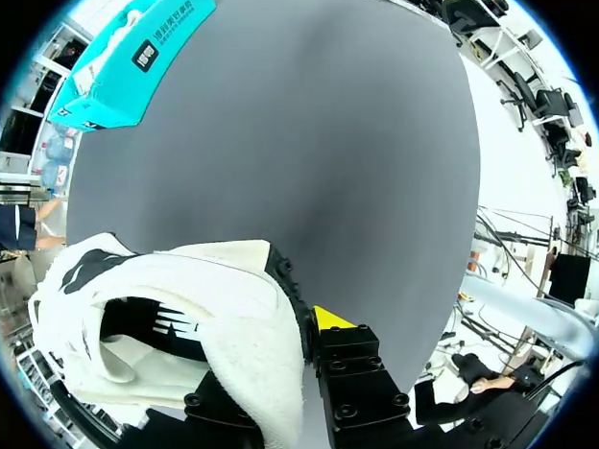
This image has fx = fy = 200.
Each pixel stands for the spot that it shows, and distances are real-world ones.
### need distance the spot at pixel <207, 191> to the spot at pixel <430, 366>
73.2 inches.

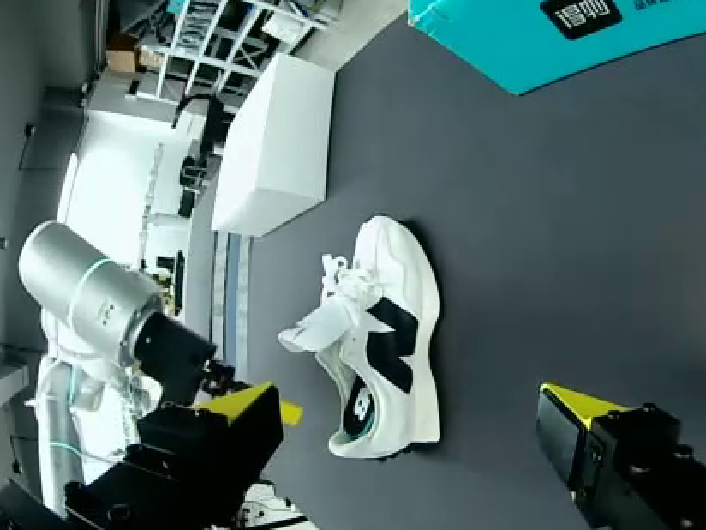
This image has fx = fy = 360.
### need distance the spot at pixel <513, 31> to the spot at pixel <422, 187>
9.4 inches.

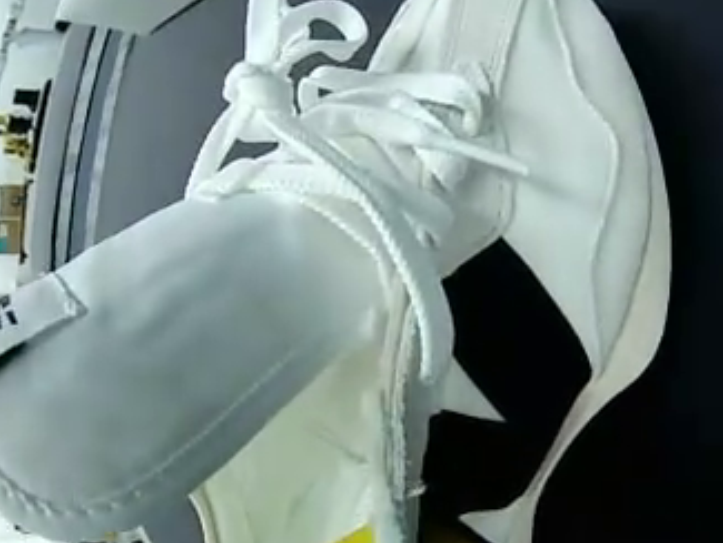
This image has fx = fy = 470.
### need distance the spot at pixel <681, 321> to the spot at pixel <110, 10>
24.0 inches.

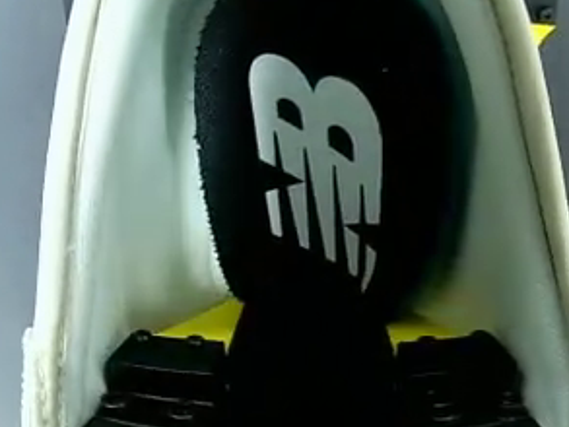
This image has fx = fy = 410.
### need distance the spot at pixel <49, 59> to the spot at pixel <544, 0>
6.9 inches.

